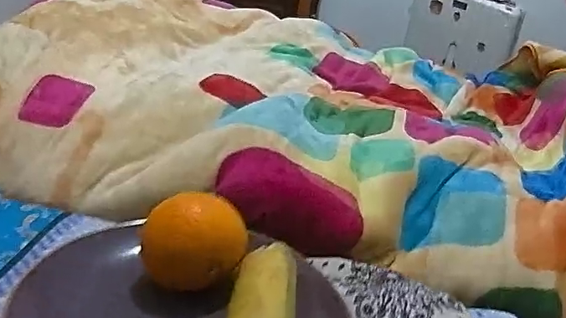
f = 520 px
The physical width of the small orange fruit at (192, 241) comes out to 65 mm.
In camera coordinates, the dark round plate has a depth of 303 mm.
